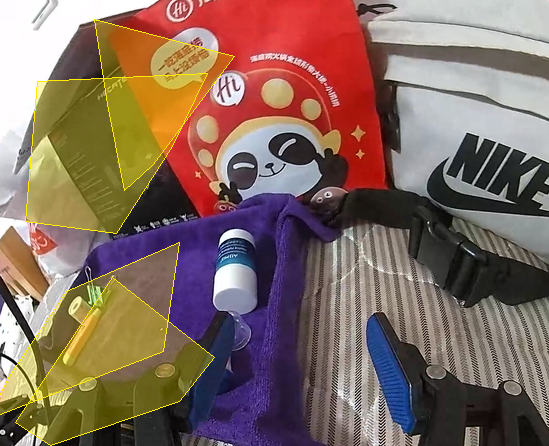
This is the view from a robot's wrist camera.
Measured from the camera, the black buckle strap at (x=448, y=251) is 160 mm away.
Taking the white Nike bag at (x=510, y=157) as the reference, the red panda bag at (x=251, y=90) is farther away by 95 mm.
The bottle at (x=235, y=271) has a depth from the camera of 215 mm.
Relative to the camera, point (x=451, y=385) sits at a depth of 57 mm.
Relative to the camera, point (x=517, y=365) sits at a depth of 106 mm.
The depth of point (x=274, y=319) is 171 mm.
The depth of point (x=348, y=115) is 226 mm.
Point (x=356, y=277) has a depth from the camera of 217 mm.
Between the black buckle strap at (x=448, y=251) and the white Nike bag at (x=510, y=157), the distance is 84 mm.
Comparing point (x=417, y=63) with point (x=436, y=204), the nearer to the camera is point (x=417, y=63).
